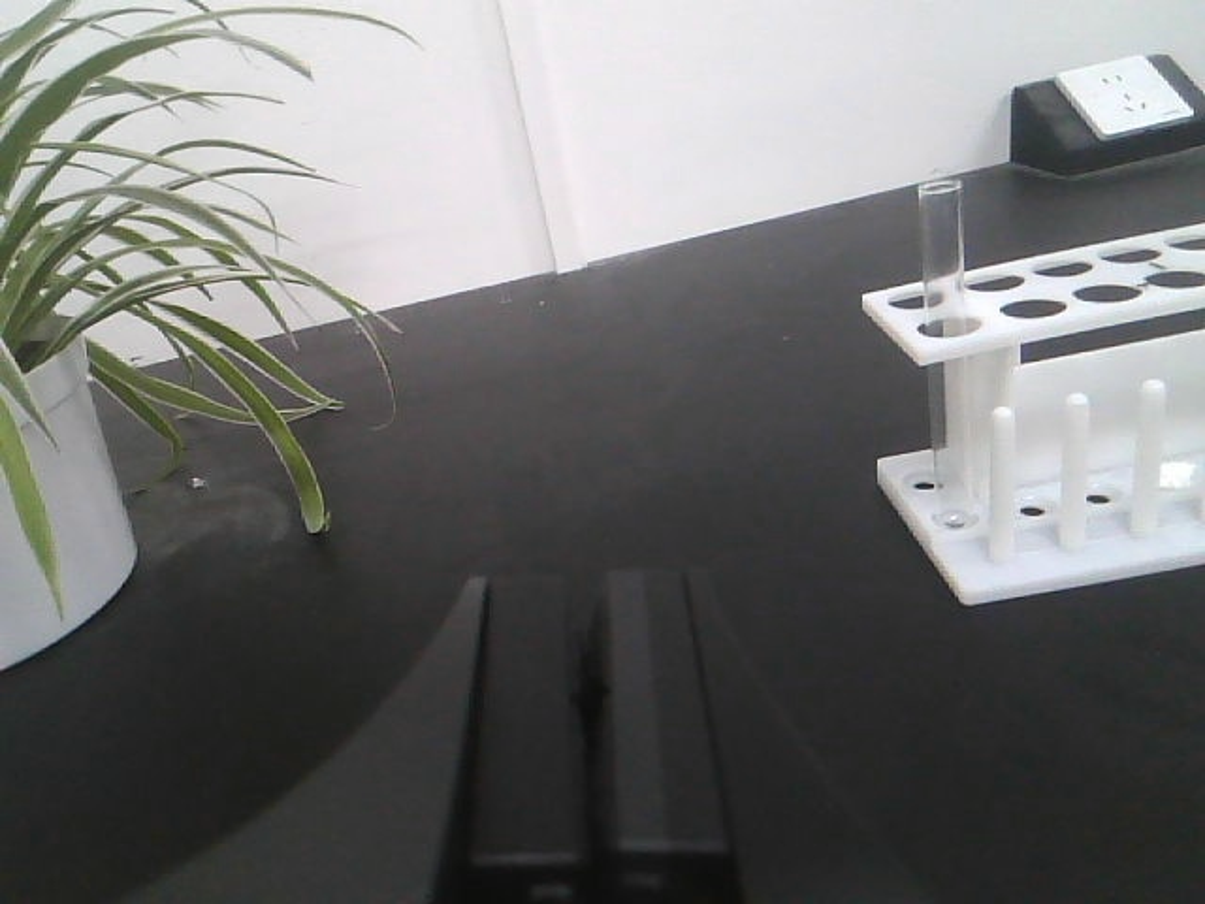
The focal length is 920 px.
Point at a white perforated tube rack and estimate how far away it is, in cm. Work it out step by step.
Position in the image: (1077, 481)
Endpoints: (1024, 259), (1082, 584)
Size in pixels = sqrt((1082 - 1024)^2 + (584 - 259)^2) = 330 px
Actual size ≈ 13.9 cm
Distance from the camera = focal length * actual size / size in pixels = 920 * 13.9 / 330 = 38.8 cm
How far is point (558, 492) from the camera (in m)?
0.496
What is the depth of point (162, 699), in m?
0.400
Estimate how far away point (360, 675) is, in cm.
39.0
